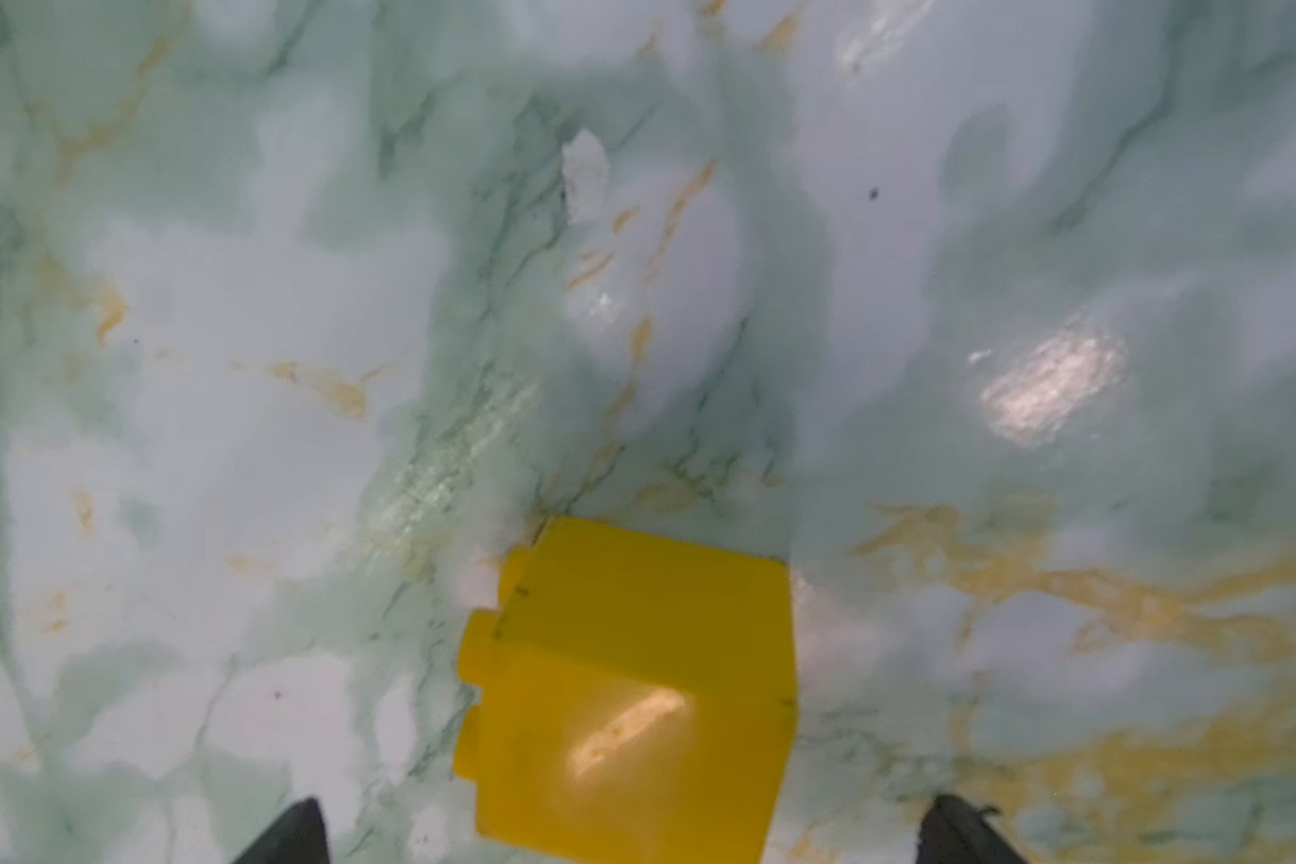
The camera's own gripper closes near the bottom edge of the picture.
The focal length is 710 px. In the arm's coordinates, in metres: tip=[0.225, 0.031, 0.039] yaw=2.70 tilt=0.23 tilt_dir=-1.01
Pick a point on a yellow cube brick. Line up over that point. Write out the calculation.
Yellow cube brick: pixel (630, 726)
Spot straight below the gripper: (611, 841)
Offset right in the picture ≈ 0.002 m
Offset up in the picture ≈ 0.019 m
Picture right, in the arm's axes = (cos(yaw), sin(yaw)) = (cos(2.70), sin(2.70)) = (-0.904, 0.427)
Picture up, in the arm's axes = (-sin(yaw), cos(yaw)) = (-0.427, -0.904)
Move = offset right · picture right + offset up · picture up = 0.002 · (-0.904, 0.427) + 0.019 · (-0.427, -0.904) = (-0.010, -0.016) m
Goal = tip + move = (0.225, 0.031) + (-0.010, -0.016) = (0.215, 0.015) m
Length of the move = √((-0.010)² + (-0.016)²) = 0.019 m
Lined up already (within 0.02 m)? 0.019 < 0.02, so yes
